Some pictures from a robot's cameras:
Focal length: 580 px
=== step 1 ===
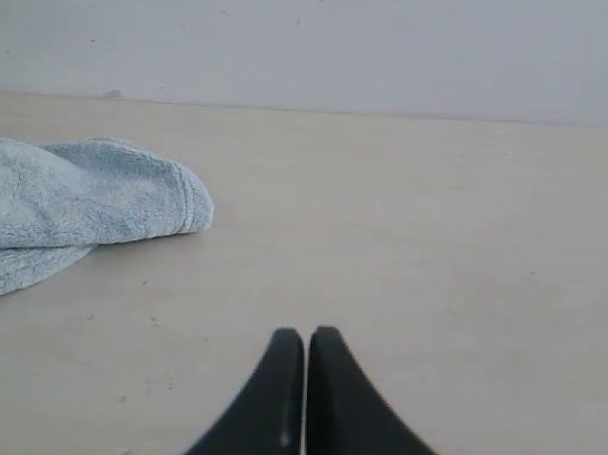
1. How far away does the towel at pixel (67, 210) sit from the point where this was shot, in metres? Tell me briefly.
Roughly 0.404 metres from the viewpoint.
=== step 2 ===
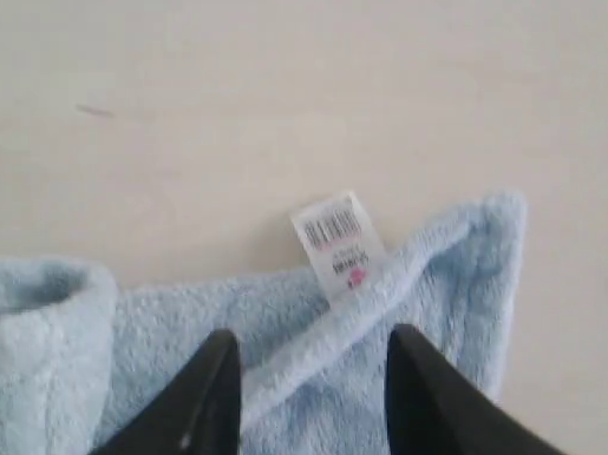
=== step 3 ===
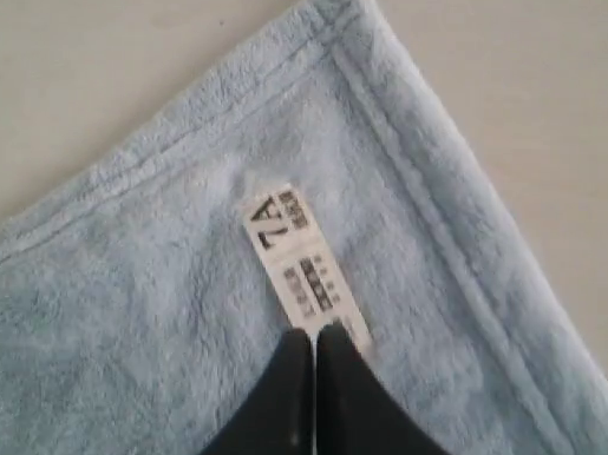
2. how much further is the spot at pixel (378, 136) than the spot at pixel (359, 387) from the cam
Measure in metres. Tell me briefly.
0.079 metres, approximately.
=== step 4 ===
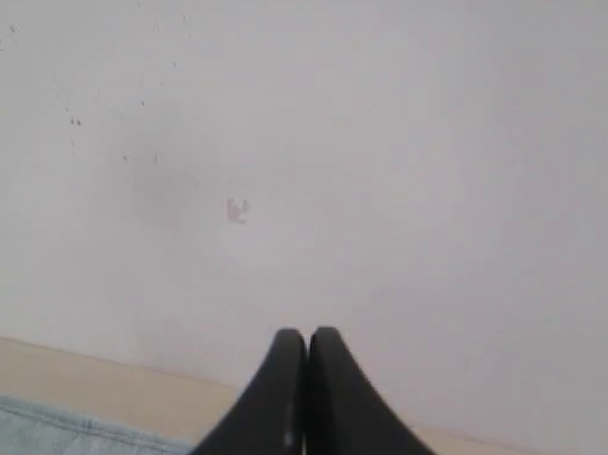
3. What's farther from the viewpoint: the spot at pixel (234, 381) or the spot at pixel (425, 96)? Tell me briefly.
It would be the spot at pixel (234, 381).
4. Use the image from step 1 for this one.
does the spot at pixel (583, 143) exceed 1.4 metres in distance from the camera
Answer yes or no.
no
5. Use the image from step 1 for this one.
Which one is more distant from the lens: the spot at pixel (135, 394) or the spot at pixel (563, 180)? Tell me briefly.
The spot at pixel (563, 180) lies farther out.
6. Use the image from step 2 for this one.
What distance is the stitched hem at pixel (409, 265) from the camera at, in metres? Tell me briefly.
The stitched hem at pixel (409, 265) sits about 0.227 metres away.
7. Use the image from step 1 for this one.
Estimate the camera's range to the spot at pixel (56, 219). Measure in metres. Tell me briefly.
That's 0.397 metres.
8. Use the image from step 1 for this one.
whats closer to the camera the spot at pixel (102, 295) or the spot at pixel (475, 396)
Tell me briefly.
Should be the spot at pixel (475, 396).
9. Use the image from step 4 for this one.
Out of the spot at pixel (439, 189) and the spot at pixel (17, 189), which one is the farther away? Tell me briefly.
The spot at pixel (17, 189) is further.
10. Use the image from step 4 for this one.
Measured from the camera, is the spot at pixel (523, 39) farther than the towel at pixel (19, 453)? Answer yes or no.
no
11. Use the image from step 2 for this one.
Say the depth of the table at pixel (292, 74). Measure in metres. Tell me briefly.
It's roughly 0.250 metres from the lens.
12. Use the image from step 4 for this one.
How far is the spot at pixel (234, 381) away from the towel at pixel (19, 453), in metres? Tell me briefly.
0.232 metres
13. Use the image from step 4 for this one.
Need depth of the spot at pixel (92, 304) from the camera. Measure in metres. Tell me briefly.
About 0.705 metres.
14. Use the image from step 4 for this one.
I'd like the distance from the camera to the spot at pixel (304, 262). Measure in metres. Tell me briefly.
0.602 metres.
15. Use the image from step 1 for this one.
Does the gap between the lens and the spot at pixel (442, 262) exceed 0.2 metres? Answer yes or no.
yes
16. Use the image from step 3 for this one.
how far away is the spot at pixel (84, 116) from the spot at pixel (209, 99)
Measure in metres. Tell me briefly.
About 0.051 metres.
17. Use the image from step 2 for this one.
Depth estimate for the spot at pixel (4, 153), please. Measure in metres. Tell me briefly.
0.248 metres.
